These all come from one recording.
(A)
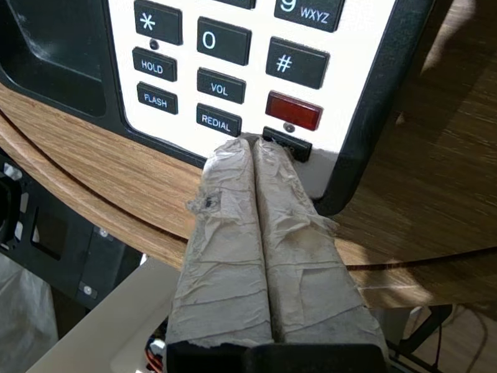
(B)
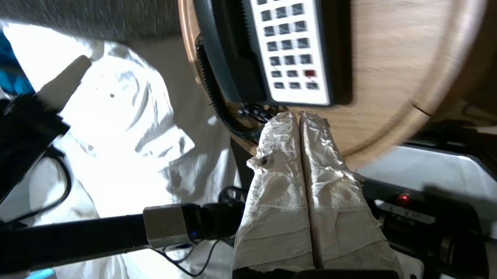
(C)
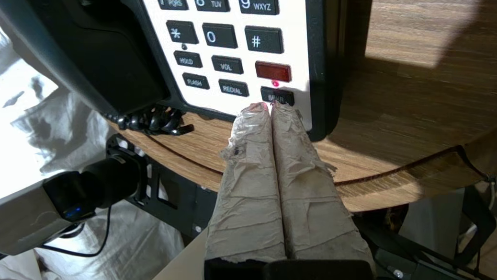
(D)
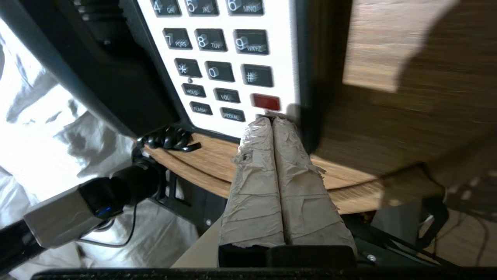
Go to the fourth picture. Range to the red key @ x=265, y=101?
Around 4.8 inches.
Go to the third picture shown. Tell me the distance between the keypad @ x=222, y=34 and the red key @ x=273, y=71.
approx 1.0 inches
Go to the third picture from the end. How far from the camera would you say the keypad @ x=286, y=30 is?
11.2 inches.
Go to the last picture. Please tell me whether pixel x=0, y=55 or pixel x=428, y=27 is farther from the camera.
Pixel x=0, y=55 lies farther out.
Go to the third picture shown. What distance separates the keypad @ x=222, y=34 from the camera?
Its depth is about 4.8 inches.
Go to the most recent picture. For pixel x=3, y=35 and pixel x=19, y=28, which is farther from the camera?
Farther: pixel x=3, y=35
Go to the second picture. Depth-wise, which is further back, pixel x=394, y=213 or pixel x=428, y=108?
Pixel x=394, y=213 is further away.
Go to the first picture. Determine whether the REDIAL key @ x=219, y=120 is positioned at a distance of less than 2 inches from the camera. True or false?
false
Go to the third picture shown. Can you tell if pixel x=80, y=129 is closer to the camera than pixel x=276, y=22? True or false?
false
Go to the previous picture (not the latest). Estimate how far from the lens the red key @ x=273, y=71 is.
I'd say 4.9 inches.
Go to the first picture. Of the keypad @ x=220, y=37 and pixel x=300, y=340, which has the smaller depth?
Going with pixel x=300, y=340.
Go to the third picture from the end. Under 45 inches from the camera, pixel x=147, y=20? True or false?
true
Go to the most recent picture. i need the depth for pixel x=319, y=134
Its depth is about 5.4 inches.
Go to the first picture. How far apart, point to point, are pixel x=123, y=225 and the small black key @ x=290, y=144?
The distance is about 5.3 inches.
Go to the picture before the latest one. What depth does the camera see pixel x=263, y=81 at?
5.1 inches, roughly.
